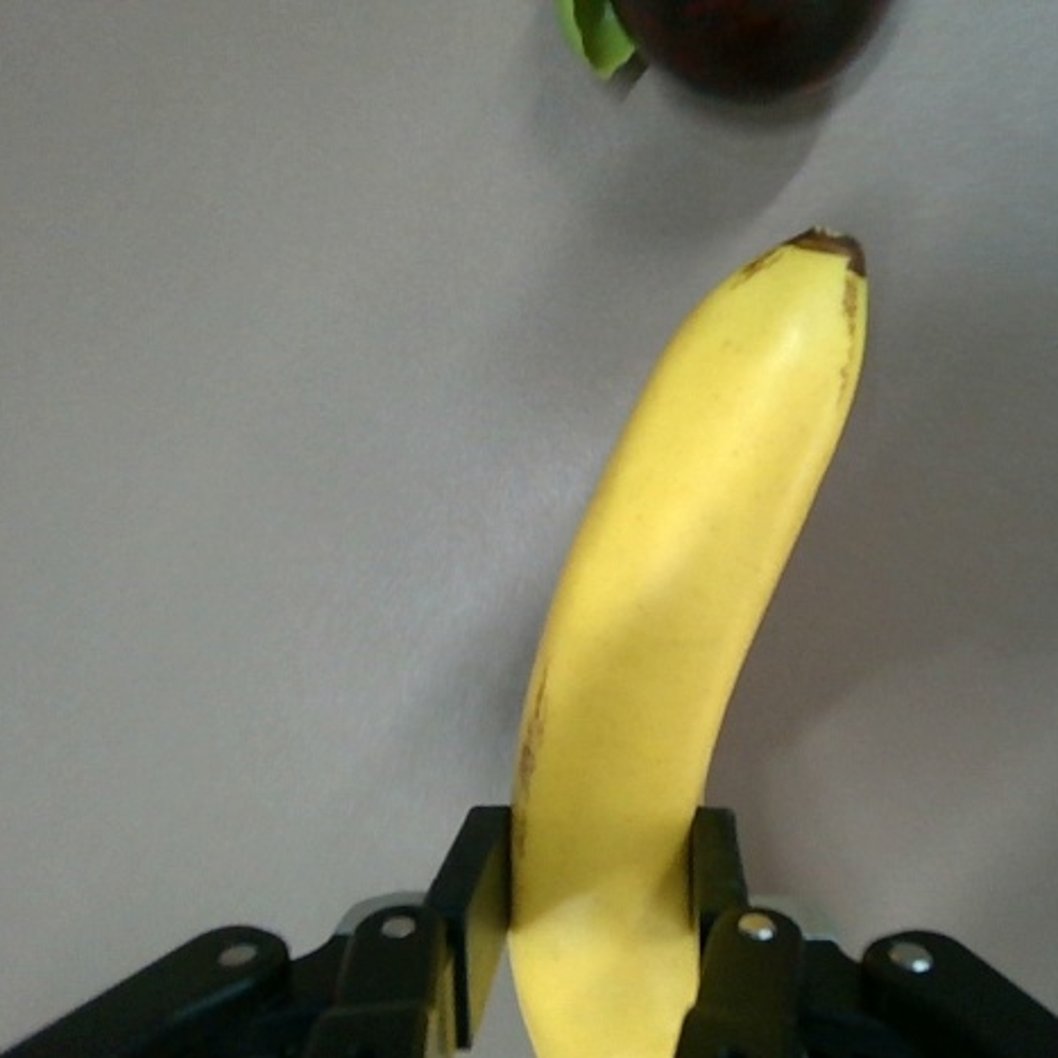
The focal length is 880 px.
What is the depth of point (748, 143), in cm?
18.8
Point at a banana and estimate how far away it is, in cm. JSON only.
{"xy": [723, 451], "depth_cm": 13.6}
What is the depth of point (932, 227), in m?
0.188
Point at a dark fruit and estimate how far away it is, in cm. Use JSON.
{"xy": [748, 50], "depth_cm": 15.1}
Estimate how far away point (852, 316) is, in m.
0.139
